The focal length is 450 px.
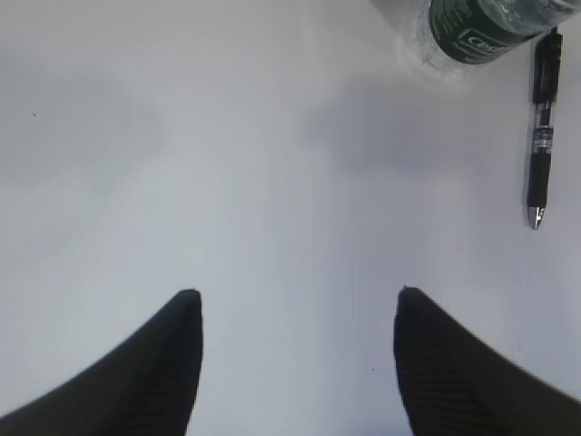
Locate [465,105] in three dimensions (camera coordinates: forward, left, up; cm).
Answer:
(31.8, -12.4, 6.9)

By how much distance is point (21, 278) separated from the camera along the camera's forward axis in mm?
289

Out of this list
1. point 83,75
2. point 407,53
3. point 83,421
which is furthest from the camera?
point 407,53

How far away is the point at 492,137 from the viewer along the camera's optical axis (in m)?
0.321

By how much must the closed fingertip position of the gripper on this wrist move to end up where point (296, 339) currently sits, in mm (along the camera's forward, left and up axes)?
(187, -2, -61)

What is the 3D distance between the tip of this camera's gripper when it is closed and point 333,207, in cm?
19.3

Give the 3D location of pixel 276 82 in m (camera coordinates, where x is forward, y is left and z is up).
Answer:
(0.304, 0.010, 0.083)

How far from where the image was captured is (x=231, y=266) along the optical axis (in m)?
0.302

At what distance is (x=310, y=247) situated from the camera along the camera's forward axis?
0.307 metres

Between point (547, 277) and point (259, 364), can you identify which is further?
point (547, 277)

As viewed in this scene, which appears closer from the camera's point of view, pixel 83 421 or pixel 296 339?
pixel 83 421

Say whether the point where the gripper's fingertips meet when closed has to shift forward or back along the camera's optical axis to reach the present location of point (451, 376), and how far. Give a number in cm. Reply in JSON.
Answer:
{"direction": "back", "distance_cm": 3.7}

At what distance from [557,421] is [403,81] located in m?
0.279

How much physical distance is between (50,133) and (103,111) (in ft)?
0.119

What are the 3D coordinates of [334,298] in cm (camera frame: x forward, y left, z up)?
(31.0, -3.0, -6.6)

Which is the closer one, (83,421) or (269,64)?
(83,421)

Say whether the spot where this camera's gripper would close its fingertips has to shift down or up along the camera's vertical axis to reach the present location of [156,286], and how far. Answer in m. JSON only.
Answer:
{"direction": "down", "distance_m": 0.023}

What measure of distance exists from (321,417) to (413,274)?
0.117 meters

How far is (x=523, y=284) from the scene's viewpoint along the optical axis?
0.325m

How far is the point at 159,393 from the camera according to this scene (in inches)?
3.45

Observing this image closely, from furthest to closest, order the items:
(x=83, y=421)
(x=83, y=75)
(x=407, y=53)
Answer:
1. (x=407, y=53)
2. (x=83, y=75)
3. (x=83, y=421)

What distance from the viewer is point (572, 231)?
1.077ft

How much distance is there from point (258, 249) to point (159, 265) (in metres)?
0.066

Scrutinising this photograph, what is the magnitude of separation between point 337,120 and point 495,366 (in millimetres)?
244

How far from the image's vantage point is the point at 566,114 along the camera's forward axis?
326 millimetres

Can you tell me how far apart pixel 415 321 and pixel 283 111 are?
0.224 meters

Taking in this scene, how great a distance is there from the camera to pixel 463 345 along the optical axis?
3.46 inches
